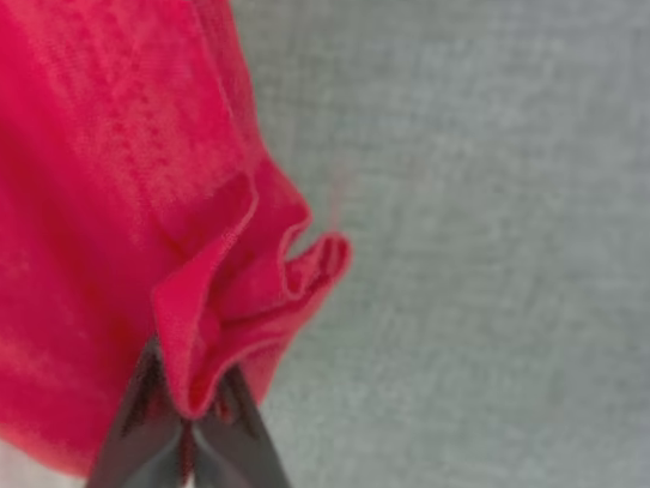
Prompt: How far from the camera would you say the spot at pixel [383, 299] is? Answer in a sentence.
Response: The spot at pixel [383, 299] sits about 5 in away.

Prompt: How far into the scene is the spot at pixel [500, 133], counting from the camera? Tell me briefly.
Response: Estimated at 4 in.

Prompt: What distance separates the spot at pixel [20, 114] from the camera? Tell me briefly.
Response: Depth: 4 in.

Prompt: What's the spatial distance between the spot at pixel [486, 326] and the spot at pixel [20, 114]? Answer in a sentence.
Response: It comes to 4 in.

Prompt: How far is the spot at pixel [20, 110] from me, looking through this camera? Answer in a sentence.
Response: It's about 4 in away.

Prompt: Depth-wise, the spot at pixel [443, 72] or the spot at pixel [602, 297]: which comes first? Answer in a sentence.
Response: The spot at pixel [443, 72] is closer.

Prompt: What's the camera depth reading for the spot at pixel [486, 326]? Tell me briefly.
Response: 5 in or so.

